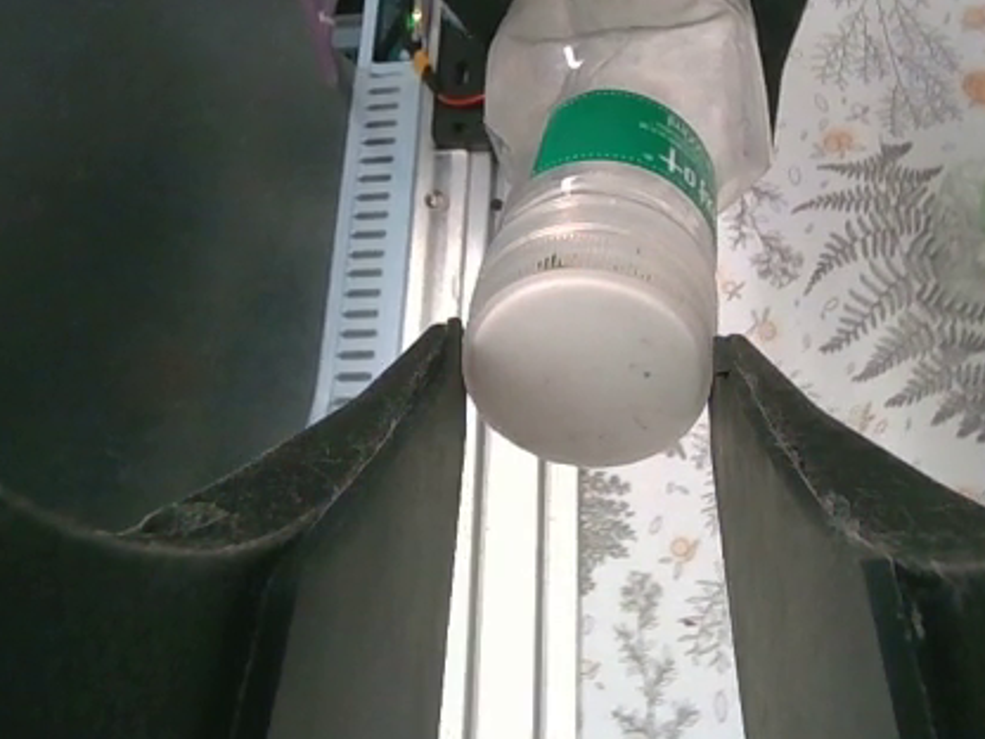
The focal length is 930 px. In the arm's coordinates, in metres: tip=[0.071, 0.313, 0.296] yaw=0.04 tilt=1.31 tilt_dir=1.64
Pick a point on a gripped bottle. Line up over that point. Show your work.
Gripped bottle: pixel (612, 171)
Going straight down, the gripper lands at: (592, 352)
Error right in the picture ≈ 0.003 m
Error up in the picture ≈ 0.030 m
Picture right, in the arm's axes = (cos(yaw), sin(yaw)) = (cos(0.04), sin(0.04)) = (0.999, 0.040)
Picture up, in the arm's axes = (-sin(yaw), cos(yaw)) = (-0.040, 0.999)
Move = error right * picture right + error up * picture up = 0.003 * (0.999, 0.040) + 0.030 * (-0.040, 0.999) = (0.002, 0.030) m
Target = tip + move = (0.071, 0.313) + (0.002, 0.030) = (0.073, 0.343) m
Length of the move = sqrt(0.002^2 + 0.030^2) = 0.030 m
Lined up already (within 0.02 m)? 0.030 >= 0.02, so no
